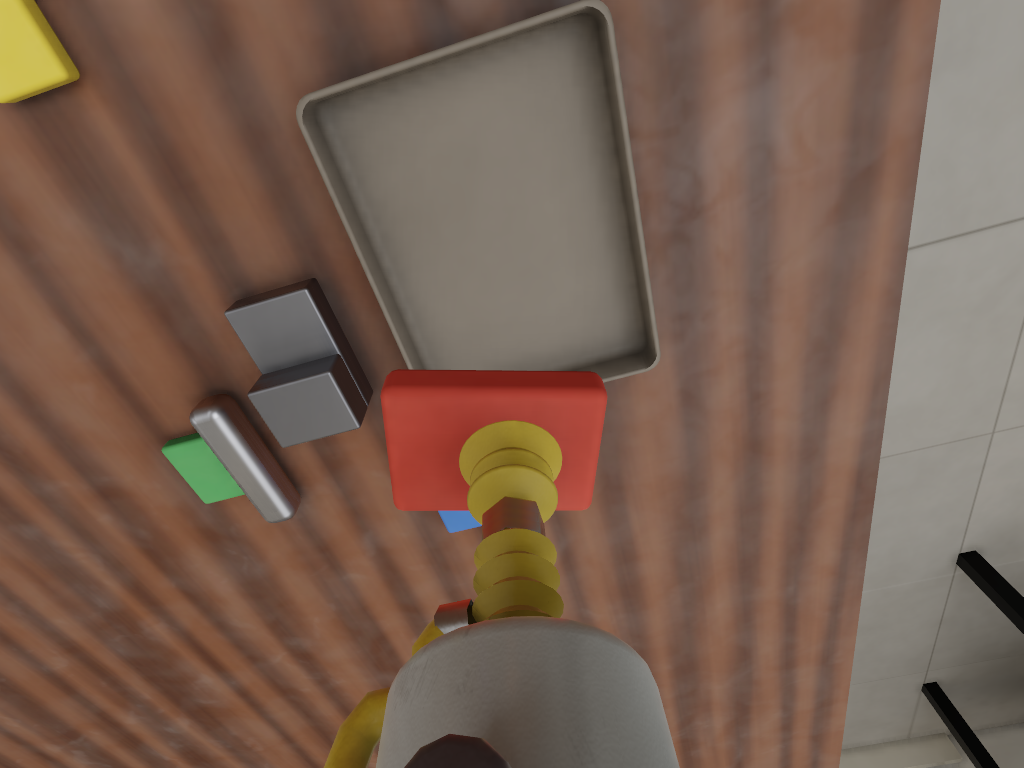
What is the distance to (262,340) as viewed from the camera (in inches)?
11.15

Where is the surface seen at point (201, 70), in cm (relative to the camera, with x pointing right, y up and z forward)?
(-14.2, 14.3, 23.2)

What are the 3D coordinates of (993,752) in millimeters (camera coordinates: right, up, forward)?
(2054, -1572, 2169)

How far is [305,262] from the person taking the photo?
0.917 ft

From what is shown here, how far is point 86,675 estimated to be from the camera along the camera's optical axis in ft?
1.551

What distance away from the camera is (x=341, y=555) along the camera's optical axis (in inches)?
15.83

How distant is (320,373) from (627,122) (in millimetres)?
195

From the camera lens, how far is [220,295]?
0.287 m

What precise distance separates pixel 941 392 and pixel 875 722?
174.1 centimetres

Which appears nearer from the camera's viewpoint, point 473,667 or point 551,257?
point 473,667

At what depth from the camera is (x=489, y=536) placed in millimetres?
95

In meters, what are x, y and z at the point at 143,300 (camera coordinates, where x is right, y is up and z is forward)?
(-0.208, 0.047, 0.287)

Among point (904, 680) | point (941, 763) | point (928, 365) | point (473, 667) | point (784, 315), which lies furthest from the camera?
point (941, 763)

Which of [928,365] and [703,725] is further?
[928,365]

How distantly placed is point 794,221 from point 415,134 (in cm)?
20.6

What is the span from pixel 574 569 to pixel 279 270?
0.315 metres

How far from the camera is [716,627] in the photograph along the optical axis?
472 mm

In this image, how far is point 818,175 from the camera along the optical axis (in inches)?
10.48

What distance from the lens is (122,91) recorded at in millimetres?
235

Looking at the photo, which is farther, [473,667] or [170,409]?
[170,409]

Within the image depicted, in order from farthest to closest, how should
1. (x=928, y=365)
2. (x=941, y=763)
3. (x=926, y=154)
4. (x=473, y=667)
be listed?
(x=941, y=763), (x=928, y=365), (x=926, y=154), (x=473, y=667)

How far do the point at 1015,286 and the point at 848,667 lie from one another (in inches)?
44.01

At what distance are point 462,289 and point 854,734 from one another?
292.1 cm
